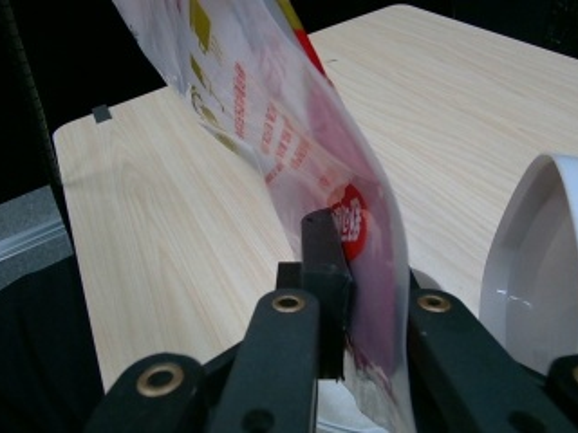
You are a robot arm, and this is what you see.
- Does point [37, 329] lie beyond 90 centimetres of the camera?
- No.
- Depth estimate for point [470, 114], please. Say it as you would aloud.
- Forty-two centimetres.
- Please tell me the depth of point [448, 300] as seen from the camera. Say it as you would aloud.
- Seven centimetres.
- in the picture how much farther away point [466, 18] is than point [367, 338]
Say it as you would aloud.
- One hundred thirty-two centimetres.
- What's farther from the viewpoint: point [365, 264] or point [136, 343]?
- Point [136, 343].
